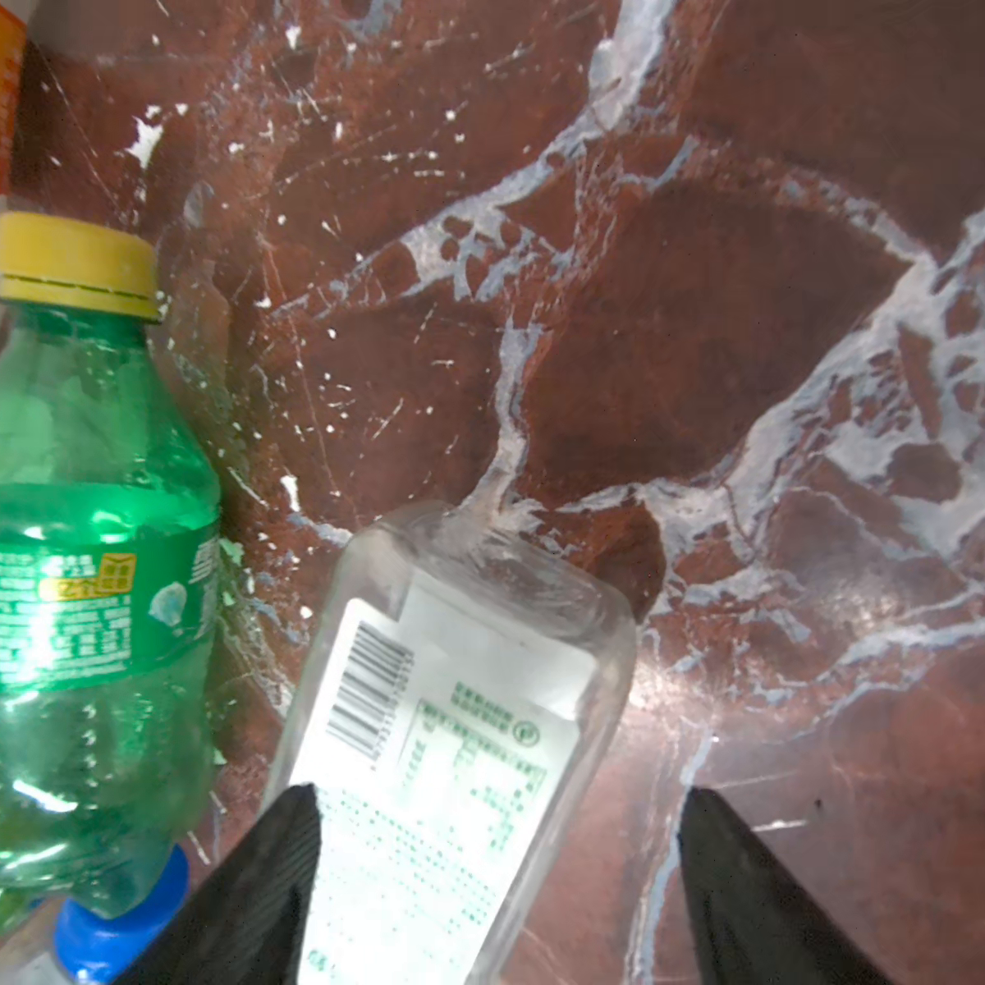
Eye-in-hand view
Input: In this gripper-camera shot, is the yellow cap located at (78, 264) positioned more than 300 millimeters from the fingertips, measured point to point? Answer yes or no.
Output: No.
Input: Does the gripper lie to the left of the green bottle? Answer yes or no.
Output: No.
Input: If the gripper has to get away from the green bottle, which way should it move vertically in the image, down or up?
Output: Down.
